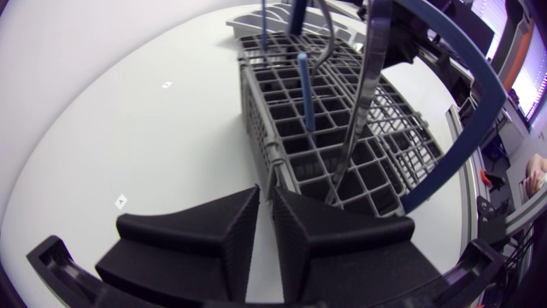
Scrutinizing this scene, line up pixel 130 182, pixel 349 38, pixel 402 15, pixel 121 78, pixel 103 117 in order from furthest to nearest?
pixel 349 38
pixel 121 78
pixel 103 117
pixel 130 182
pixel 402 15

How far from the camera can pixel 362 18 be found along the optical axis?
229mm

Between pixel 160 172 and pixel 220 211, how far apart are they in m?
0.205

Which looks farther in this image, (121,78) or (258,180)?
(121,78)

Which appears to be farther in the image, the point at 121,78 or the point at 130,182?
the point at 121,78

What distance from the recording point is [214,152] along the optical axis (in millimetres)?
248

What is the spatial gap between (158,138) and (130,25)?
1.413 feet

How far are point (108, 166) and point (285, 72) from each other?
0.279m

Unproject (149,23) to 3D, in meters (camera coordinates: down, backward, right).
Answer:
(-0.367, -0.450, -0.367)

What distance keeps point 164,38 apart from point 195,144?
433 millimetres

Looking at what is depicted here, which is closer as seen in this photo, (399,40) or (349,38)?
(399,40)

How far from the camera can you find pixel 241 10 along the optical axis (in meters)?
0.642

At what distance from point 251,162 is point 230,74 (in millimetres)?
197

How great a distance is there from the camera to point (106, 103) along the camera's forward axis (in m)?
0.298

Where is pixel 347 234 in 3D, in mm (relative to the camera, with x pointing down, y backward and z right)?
(22, -38, 19)

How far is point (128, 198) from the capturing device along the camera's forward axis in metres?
0.196

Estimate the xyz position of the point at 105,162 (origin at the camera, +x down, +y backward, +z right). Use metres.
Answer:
(0.035, -0.222, -0.246)

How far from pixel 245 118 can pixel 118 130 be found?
223 millimetres

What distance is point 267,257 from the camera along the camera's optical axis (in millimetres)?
173

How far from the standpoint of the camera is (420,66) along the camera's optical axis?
512 mm

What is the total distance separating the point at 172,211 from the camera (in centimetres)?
19.5

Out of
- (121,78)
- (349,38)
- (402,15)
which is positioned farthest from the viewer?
(349,38)

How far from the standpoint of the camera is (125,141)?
0.812 feet
